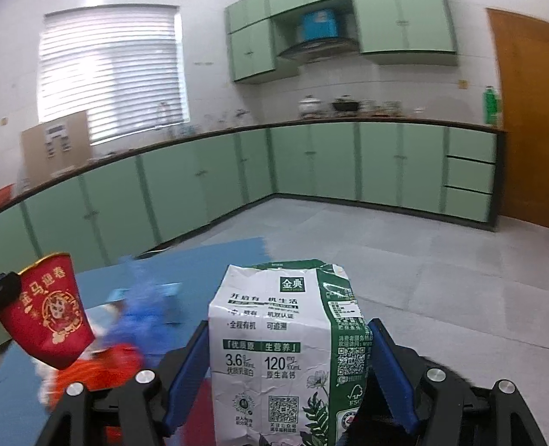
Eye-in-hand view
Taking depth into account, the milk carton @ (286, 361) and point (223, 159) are 2253 millimetres apart.
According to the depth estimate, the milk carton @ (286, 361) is 97 millimetres from the camera.
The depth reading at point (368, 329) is 102 millimetres.
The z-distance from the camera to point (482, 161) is 1429 millimetres.
